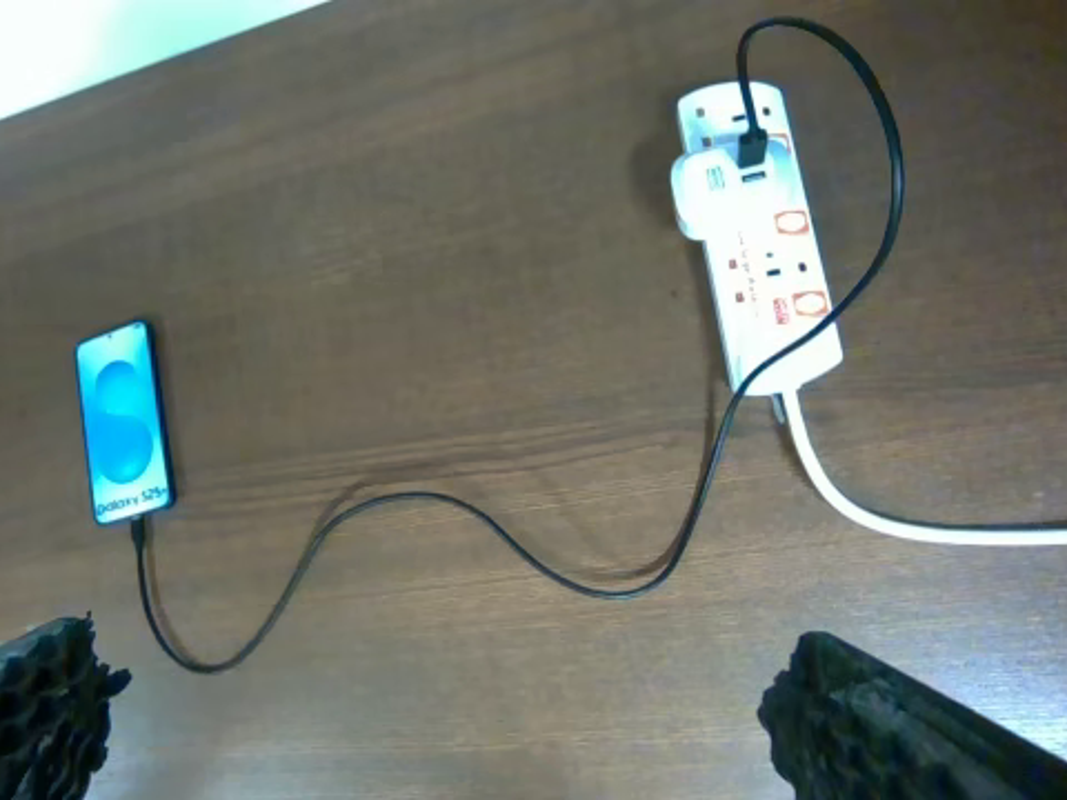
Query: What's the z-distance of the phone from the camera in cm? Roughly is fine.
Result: The phone sits about 59 cm away.
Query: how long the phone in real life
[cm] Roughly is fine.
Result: close to 16 cm
